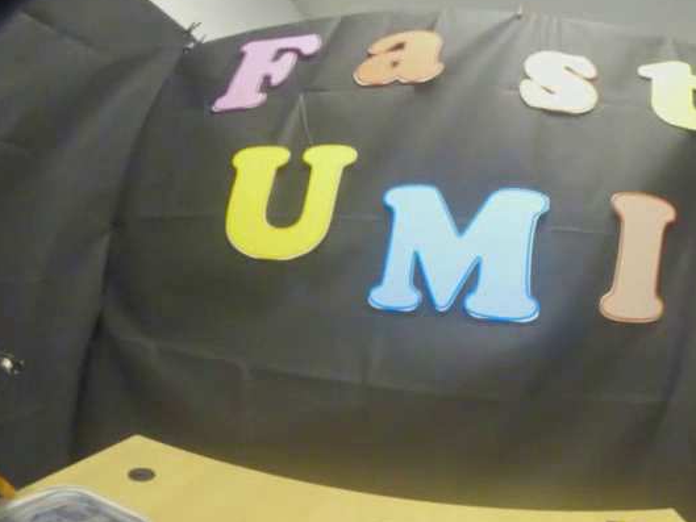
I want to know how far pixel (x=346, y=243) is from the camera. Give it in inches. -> 35.1
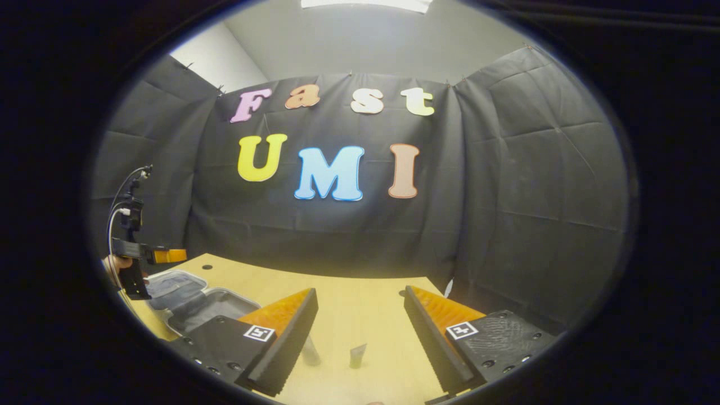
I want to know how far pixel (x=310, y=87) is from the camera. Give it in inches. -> 33.7
